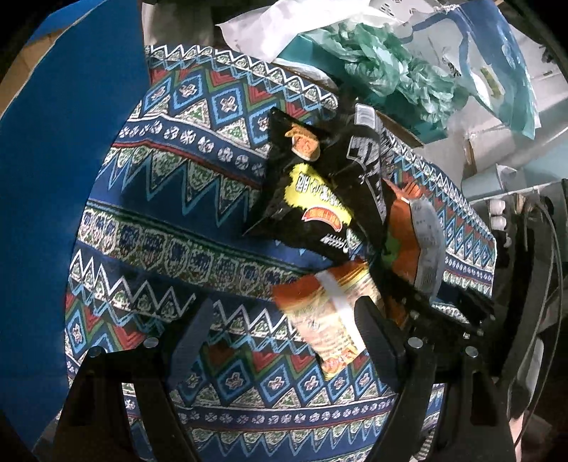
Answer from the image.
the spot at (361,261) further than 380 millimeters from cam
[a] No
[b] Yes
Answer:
a
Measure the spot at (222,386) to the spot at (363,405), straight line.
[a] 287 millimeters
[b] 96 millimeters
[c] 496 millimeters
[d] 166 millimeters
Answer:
d
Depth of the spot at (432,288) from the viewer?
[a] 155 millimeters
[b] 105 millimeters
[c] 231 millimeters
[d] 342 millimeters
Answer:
a
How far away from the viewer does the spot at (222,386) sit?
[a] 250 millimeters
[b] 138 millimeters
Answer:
b
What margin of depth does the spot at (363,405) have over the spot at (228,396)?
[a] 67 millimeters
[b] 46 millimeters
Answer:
b
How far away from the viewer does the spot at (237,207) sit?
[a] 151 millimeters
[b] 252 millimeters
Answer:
a
